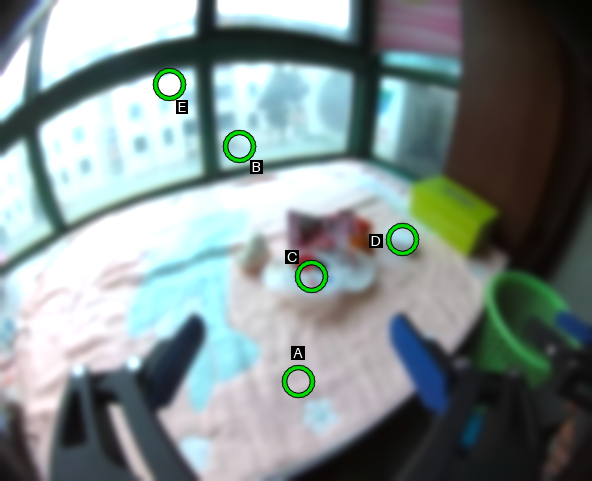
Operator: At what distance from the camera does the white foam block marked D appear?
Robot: 0.412 meters.
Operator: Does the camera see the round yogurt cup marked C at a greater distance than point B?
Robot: No.
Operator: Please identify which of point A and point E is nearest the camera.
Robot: Point A.
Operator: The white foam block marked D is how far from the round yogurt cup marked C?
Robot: 0.223 meters.
